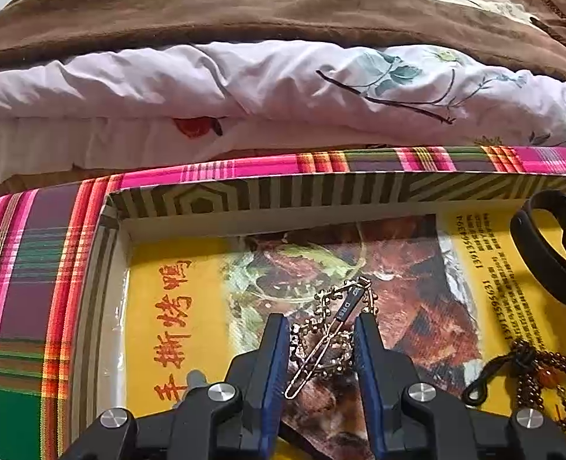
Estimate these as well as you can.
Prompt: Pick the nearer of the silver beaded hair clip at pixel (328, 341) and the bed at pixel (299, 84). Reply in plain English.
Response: Closer: the silver beaded hair clip

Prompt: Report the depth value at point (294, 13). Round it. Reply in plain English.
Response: It's about 50 cm away.

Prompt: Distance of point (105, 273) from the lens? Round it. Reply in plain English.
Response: Maybe 15 cm.

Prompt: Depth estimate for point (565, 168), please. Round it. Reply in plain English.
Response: Approximately 24 cm.

